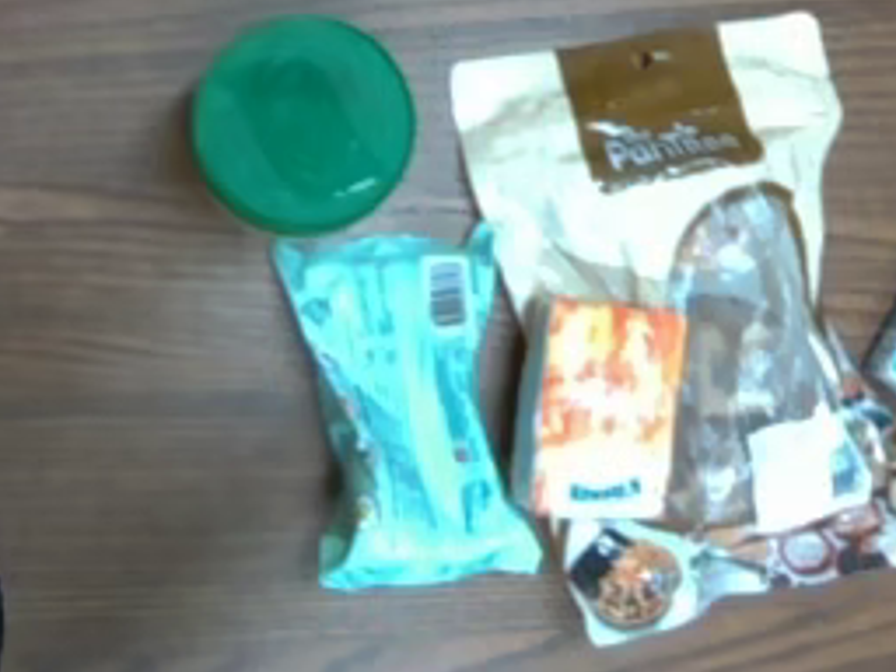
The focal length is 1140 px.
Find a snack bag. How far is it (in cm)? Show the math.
Location: (393, 288)
Endpoints: (383, 238), (435, 584)
Span in the image = sqrt((435 - 383)^2 + (584 - 238)^2) = 350 px
True span: about 12.2 cm
Distance from the camera = focal length * true span / span in the image = 1140 * 12.2 / 350 = 39.7 cm
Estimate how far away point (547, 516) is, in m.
0.433
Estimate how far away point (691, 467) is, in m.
0.427
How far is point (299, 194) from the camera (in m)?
0.335
